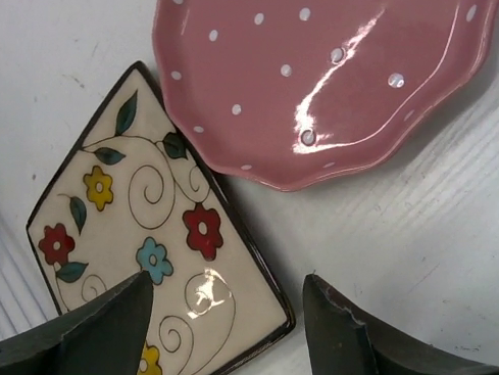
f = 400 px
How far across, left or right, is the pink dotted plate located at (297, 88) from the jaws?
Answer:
0.034 metres right.
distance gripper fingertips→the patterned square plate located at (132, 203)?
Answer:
~0.177 metres.
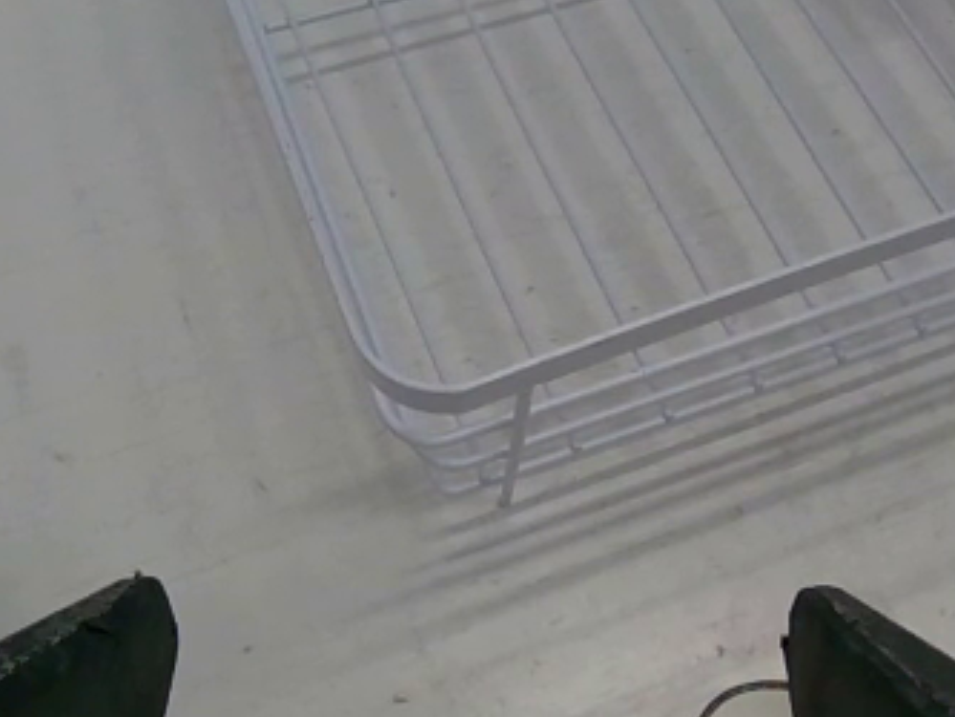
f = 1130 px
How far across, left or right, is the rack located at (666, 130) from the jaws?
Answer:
0.059 metres right.
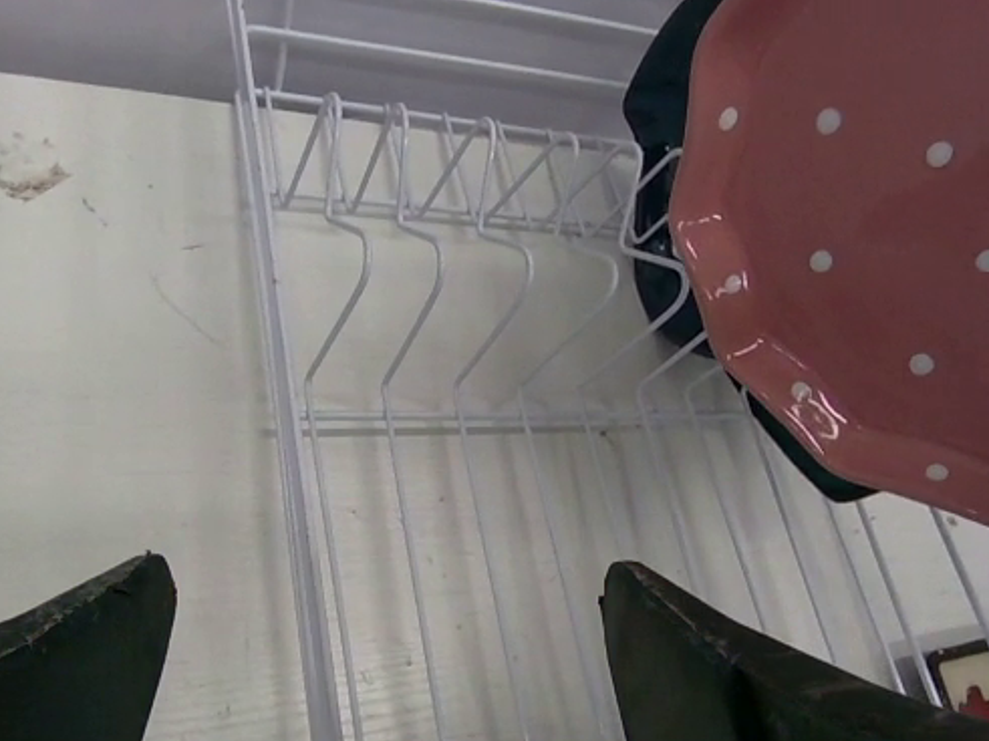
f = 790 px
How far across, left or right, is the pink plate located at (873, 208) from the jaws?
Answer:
0.136 metres right.
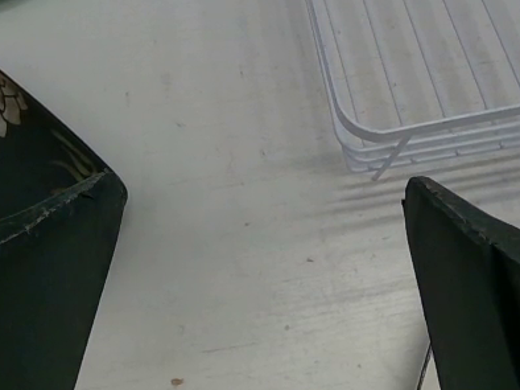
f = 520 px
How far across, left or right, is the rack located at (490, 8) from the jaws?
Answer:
0.174 metres right.
